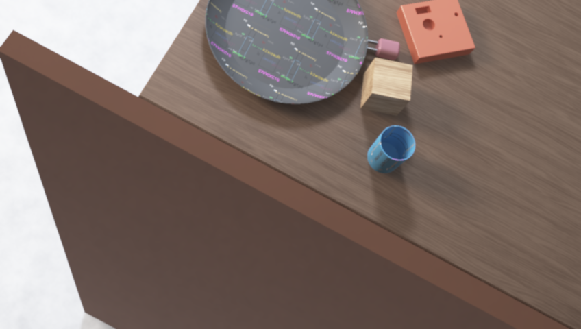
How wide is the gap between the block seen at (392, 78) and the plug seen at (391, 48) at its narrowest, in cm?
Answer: 3 centimeters
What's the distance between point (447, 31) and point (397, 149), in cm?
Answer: 21 centimeters
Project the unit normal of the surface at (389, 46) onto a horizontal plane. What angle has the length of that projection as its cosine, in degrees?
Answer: 89 degrees
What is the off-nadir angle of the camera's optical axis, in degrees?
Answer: 22 degrees
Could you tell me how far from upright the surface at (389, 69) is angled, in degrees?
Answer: 90 degrees
